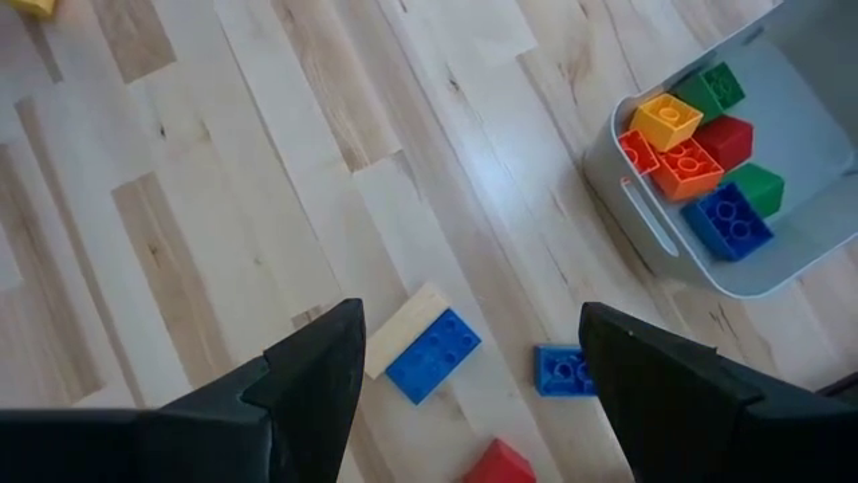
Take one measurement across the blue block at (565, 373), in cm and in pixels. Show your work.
Physical span ≈ 3.4 cm
Endpoints: (565, 345), (565, 396)
Apparent span = 396 − 345 = 51 px
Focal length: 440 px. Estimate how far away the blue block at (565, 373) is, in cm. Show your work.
Depth = focal length × physical span / apparent span = 440 × 3.4 / 51 = 29.3 cm
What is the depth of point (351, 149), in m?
0.34
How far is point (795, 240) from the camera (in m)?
0.28
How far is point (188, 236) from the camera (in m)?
0.33
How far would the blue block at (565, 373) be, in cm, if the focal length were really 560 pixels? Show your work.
Depth = focal length × physical span / apparent span = 560 × 3.4 / 51 = 37.3 cm
